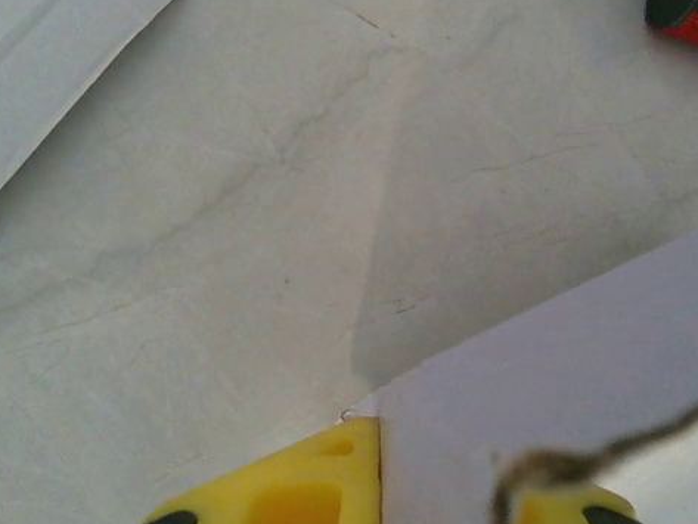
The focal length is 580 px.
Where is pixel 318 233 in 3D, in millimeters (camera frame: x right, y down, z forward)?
(-11, -11, 215)

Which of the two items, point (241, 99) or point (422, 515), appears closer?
point (422, 515)

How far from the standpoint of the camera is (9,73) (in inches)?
7.09

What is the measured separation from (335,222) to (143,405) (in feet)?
0.30

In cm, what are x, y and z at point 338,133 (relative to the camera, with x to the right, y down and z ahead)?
(-0.4, -4.9, 22.0)

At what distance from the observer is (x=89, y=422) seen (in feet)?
0.63

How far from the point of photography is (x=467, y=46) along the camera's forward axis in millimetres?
237

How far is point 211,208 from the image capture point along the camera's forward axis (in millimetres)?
207

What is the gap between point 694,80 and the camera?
0.869 ft

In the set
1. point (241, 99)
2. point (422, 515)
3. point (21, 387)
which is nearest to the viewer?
point (422, 515)

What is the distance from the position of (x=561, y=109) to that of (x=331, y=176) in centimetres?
10.9

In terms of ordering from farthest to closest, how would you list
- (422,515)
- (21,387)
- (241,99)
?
(241,99), (21,387), (422,515)

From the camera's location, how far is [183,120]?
0.681 feet

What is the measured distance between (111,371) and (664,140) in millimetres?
250

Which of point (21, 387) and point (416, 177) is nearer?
point (21, 387)

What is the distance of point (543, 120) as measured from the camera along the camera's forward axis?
243 mm

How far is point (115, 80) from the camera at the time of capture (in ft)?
0.67

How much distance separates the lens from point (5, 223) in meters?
0.19

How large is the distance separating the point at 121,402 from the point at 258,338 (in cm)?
4.8

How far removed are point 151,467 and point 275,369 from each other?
0.05m

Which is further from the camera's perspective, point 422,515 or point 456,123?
point 456,123

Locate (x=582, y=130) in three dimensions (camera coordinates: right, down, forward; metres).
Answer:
(0.103, -0.058, 0.247)

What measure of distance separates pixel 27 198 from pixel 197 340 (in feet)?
0.24
